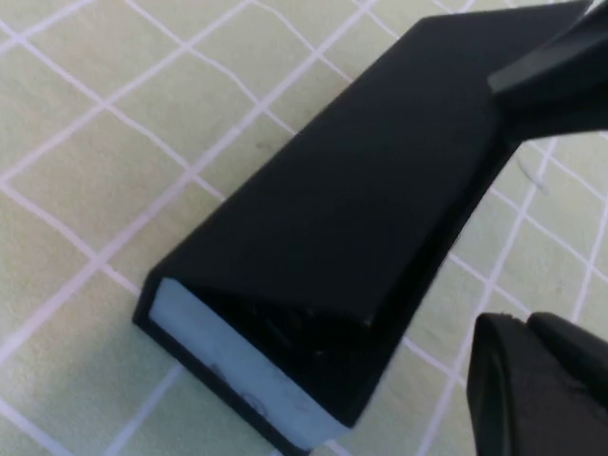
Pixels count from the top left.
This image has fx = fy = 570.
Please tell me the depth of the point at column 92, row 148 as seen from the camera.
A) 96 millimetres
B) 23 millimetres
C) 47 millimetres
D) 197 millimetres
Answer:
D)
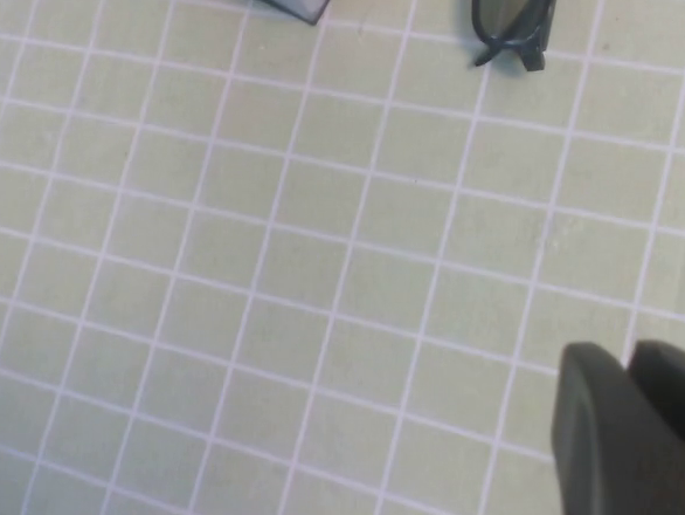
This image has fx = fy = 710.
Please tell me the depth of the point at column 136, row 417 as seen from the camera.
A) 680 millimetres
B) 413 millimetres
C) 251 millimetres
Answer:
B)
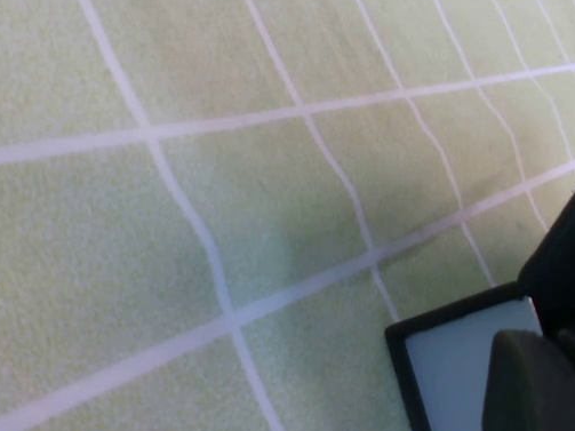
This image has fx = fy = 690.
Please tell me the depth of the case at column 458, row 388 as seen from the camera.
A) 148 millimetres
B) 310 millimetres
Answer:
A)
